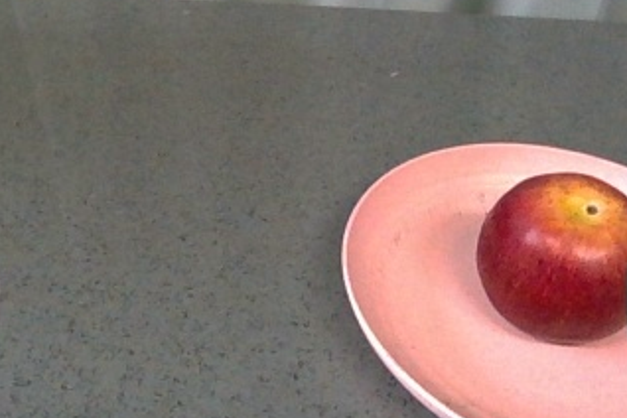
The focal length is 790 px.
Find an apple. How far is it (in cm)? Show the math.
Pixel: (562, 235)
Edge pixels: (532, 333), (588, 175)
Apparent size = sqrt((588 - 532)**2 + (333 - 175)**2) = 168 px
Physical size ~ 8.0 cm
Distance from the camera = focal length * physical size / apparent size = 790 * 8.0 / 168 = 37.6 cm
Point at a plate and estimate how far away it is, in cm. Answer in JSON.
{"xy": [484, 361], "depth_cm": 37.8}
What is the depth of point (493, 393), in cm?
36.3
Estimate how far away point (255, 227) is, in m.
0.47
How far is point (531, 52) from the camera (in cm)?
65.9
